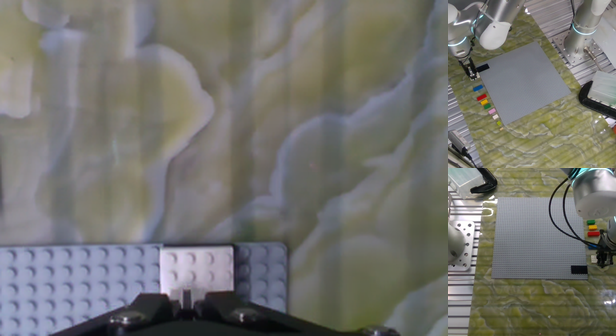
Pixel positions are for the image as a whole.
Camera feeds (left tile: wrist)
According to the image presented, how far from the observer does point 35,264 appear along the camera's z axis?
0.871 ft

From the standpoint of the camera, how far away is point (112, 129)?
257mm

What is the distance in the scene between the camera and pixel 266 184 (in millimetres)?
268

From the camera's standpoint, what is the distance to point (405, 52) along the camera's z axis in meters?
0.260

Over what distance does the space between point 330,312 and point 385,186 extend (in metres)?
0.064

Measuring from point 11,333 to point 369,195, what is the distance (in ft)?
0.564

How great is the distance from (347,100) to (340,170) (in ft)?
0.101

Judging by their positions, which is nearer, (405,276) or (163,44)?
(163,44)

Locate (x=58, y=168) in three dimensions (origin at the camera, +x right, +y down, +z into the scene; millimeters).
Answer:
(-72, 0, 259)

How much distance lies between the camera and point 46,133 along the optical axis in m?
0.255

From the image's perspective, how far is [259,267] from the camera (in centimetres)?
27.4

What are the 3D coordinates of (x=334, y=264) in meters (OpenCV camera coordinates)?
(0.050, 0.044, 0.279)

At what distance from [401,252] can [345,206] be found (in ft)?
0.111

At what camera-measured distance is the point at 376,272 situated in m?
0.282

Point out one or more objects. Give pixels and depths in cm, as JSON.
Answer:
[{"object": "glossy green marble-patterned mat", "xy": [368, 100], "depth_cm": 26.3}]

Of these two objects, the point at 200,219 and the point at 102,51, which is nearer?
the point at 102,51

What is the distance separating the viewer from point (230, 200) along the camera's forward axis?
0.881 ft
